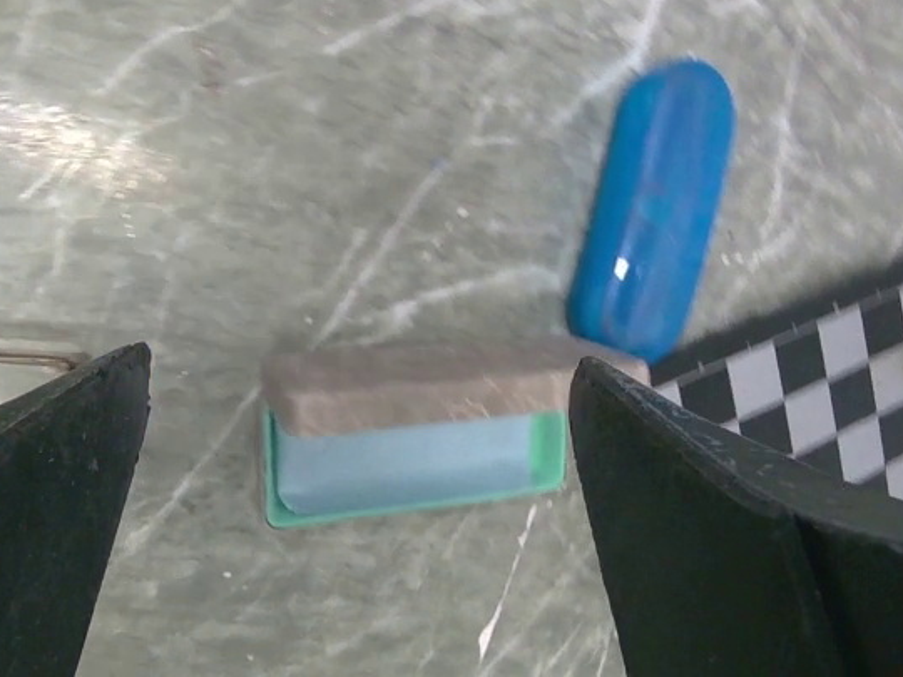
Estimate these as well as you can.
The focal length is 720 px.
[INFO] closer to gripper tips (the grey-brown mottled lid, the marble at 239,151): The grey-brown mottled lid.
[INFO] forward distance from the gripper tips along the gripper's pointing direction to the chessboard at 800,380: 14 cm.
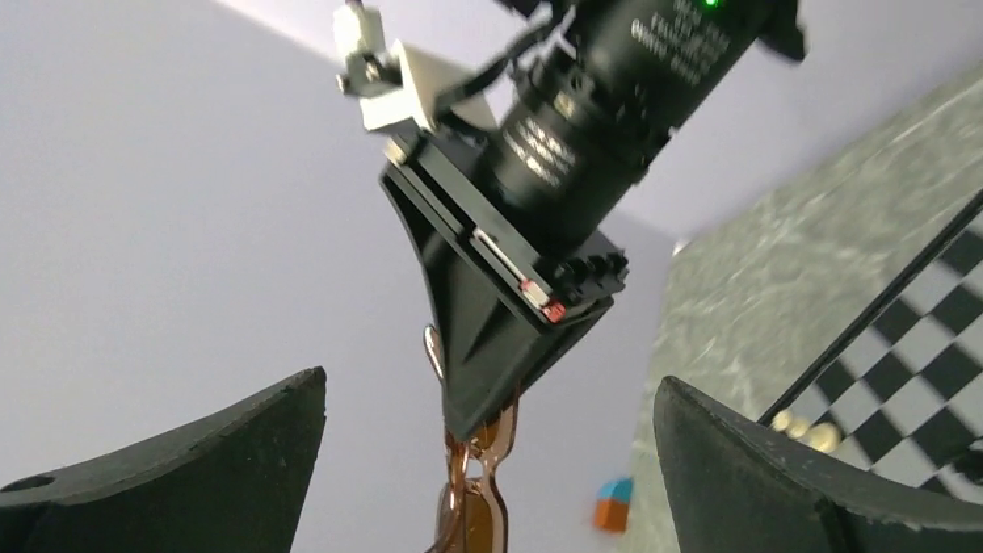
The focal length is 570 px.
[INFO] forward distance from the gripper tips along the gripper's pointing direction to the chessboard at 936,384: 15 cm.
